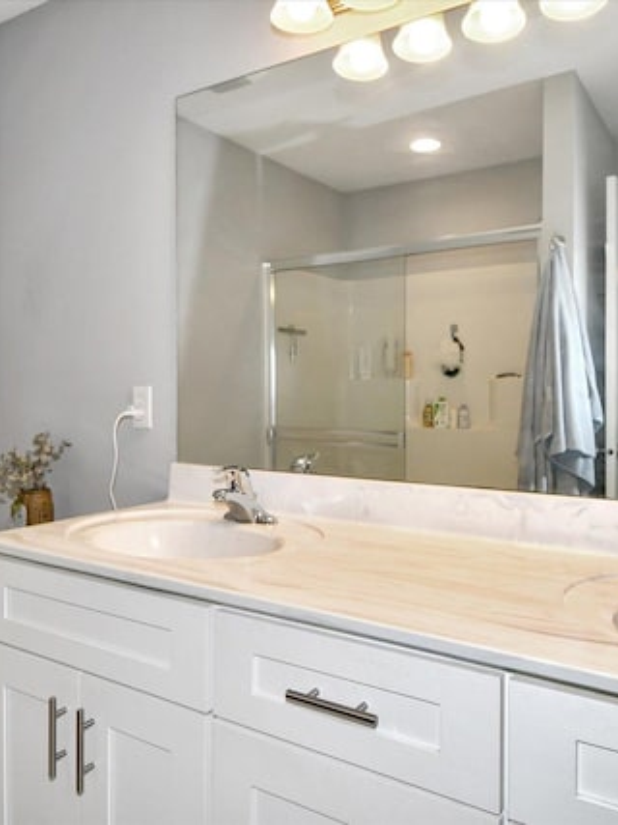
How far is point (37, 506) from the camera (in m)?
1.878
